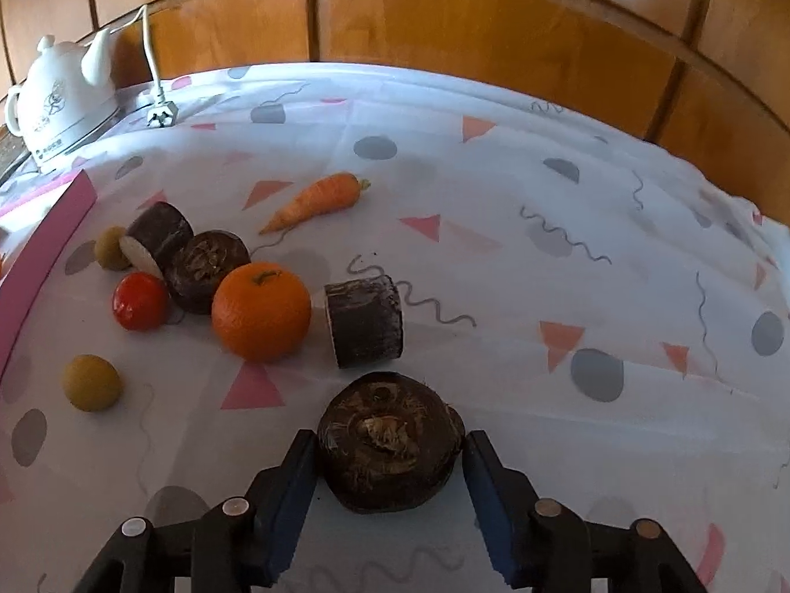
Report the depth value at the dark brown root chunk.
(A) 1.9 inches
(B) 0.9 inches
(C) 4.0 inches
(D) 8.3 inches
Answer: C
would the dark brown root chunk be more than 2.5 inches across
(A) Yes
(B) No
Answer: B
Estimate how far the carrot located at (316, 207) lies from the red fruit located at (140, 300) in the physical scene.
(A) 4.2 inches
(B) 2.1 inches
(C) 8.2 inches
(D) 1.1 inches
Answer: A
